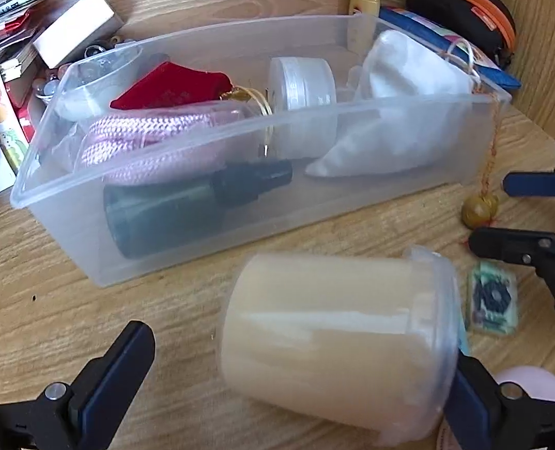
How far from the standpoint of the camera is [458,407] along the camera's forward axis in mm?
69

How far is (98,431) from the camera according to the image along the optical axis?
0.197 feet

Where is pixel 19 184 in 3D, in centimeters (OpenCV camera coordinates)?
(-10.0, -1.7, 9.3)

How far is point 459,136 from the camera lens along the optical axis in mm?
159

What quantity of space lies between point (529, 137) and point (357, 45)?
217 millimetres

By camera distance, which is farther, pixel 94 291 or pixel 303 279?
pixel 94 291

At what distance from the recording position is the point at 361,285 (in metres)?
0.092

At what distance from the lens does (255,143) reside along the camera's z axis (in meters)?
0.116

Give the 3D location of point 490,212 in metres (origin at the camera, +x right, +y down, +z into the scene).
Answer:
(0.132, -0.009, 0.165)

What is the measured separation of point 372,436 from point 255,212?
0.375 ft

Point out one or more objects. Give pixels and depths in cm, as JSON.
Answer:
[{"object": "tipped cup", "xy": [336, 345], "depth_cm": 8.3}, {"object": "bin", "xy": [160, 231], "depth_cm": 13.5}]

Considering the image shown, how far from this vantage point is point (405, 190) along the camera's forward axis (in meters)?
0.186

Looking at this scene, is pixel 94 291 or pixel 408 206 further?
pixel 408 206

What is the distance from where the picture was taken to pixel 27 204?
0.291 ft

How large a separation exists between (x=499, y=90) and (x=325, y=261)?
0.522ft

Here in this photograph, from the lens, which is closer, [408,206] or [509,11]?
[408,206]

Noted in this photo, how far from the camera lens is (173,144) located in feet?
0.338

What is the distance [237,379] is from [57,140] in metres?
0.141
